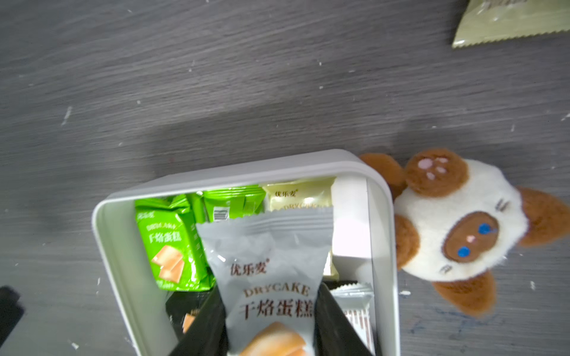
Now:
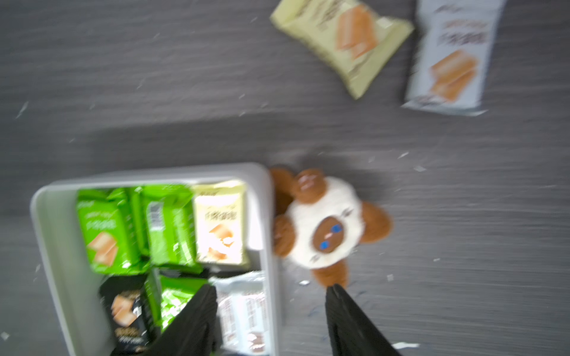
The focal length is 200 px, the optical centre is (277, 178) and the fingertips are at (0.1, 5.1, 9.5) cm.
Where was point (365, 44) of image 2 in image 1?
out of view
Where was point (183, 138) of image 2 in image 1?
[245, 127]
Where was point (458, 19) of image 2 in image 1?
out of view
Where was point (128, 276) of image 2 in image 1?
[195, 293]
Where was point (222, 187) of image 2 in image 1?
[302, 183]
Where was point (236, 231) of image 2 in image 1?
[323, 236]
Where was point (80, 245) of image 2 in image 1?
[144, 260]
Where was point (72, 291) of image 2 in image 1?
[140, 310]
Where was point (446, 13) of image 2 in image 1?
out of view
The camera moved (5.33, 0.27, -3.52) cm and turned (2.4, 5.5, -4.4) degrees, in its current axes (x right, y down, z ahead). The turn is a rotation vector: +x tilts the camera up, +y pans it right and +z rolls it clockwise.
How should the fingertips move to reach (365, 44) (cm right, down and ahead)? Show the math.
In image 1: out of view, so can't triangulate
Depth by eye ≈ 14.6 cm
Right of the camera ≈ 6.5 cm
Down from the camera ≈ -9.2 cm
From the fingertips = (right, down, depth) - fingertips = (6.5, -9.2, 14.6) - (0.1, 5.1, 9.5) = (6.4, -14.3, 5.1) cm
Between the fingers? no
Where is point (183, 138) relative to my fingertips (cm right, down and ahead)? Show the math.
In image 1: (245, 127)
Lens distortion: small
Corrected for the turn = (245, 127) rotated by (-2.4, -5.5, 4.4) degrees = (229, 132)
Shift in x = 229 - 183 = 46 px
Pixels from centre = 229 - 277 = -48 px
Depth = (focal length · move right - pixels from centre · move ahead) / shift = (200 · 5.33 - (-48) · (-3.52)) / 46 = (1066 - 168.96) / 46 = 897.04 / 46 = 19.5 cm
Right of the camera ≈ -9.2 cm
Down from the camera ≈ -3.7 cm
From the fingertips = (right, down, depth) - fingertips = (-9.2, -3.7, 19.5) - (0.1, 5.1, 9.5) = (-9.3, -8.8, 10.0) cm
Between the fingers? no
